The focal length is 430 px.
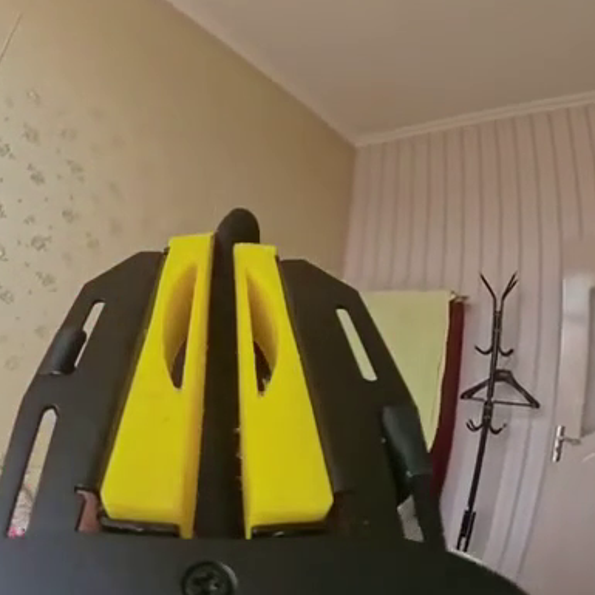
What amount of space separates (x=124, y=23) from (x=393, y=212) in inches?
88.04

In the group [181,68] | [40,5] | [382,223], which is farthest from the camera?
[382,223]

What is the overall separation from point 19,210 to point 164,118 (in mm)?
941

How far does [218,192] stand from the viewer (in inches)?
93.84

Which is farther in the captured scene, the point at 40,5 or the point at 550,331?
the point at 550,331

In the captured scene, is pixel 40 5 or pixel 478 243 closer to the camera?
pixel 40 5

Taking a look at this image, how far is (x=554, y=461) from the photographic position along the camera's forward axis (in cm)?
220.7

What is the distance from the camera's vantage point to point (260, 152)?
8.716 ft

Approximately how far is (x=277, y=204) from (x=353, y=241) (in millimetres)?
804

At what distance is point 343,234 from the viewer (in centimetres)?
336.1

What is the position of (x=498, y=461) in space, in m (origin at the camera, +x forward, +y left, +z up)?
(2.376, -1.199, -0.976)

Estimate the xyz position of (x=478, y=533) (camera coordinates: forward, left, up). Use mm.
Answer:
(2318, -1105, -1415)

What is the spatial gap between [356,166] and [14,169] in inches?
104.72

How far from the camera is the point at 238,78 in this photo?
2.514 meters

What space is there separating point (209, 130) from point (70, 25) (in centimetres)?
96.9

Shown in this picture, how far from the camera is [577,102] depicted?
8.489 ft

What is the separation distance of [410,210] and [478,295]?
0.822 metres

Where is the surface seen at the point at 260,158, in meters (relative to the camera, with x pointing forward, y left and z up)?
(2.657, 0.226, 0.881)

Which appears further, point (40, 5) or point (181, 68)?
point (181, 68)

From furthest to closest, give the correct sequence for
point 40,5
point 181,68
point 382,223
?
point 382,223
point 181,68
point 40,5

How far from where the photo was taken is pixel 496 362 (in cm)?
247.9

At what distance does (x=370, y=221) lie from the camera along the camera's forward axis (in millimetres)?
3279

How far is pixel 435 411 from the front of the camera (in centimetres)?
236.6
